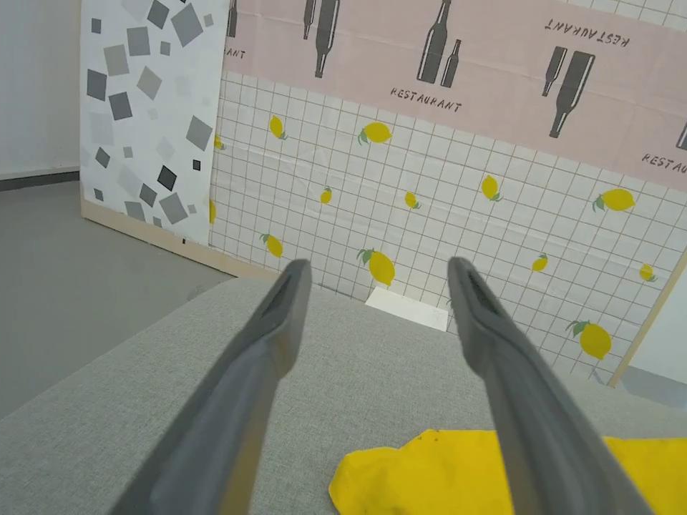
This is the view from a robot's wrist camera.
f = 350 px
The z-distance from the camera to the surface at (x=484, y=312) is eight centimetres.
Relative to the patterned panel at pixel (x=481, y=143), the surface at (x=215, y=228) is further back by thirty-three centimetres.
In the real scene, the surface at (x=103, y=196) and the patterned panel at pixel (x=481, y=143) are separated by one hundred twenty-five centimetres, point to point.
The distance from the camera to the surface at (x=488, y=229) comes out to eighty-seven centimetres.
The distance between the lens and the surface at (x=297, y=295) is ten centimetres.
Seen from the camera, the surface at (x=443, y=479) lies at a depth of twenty-six centimetres.
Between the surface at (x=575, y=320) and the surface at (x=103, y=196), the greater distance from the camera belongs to the surface at (x=103, y=196).
